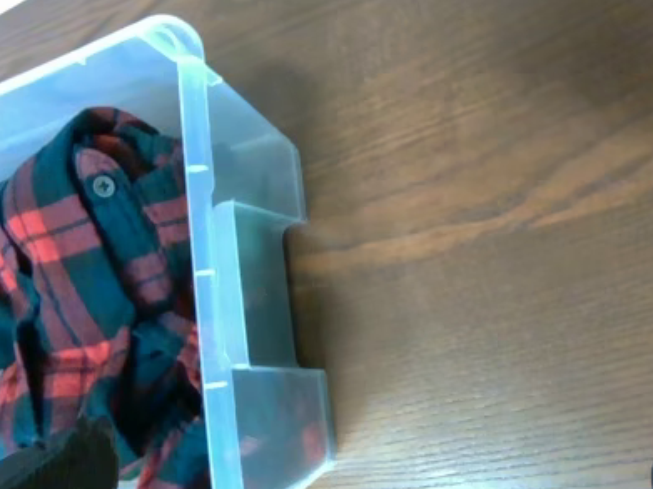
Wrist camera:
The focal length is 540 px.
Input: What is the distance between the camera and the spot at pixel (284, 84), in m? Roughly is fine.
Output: about 0.41 metres
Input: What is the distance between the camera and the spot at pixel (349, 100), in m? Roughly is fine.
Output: about 0.39 metres
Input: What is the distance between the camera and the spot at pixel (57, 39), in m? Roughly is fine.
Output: about 0.53 metres
